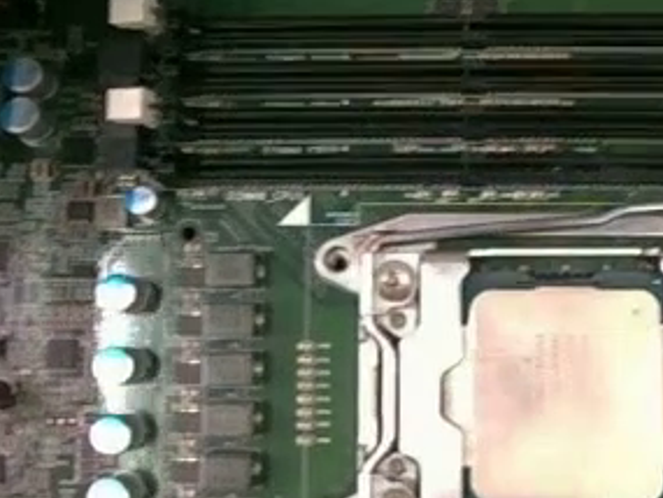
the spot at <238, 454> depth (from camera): 18.8 centimeters
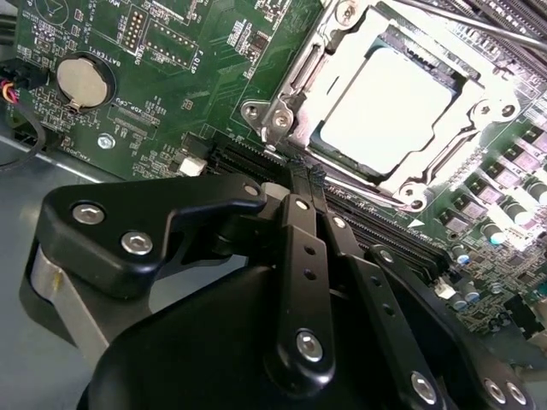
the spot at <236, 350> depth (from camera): 6.3 centimeters
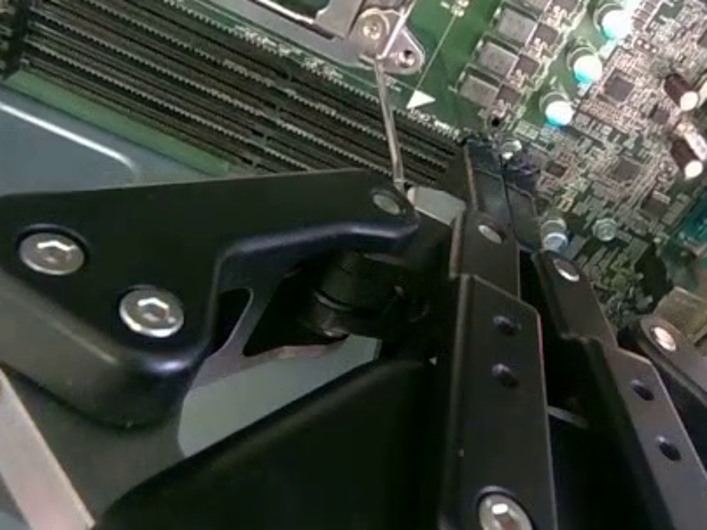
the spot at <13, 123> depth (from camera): 20.7 centimeters
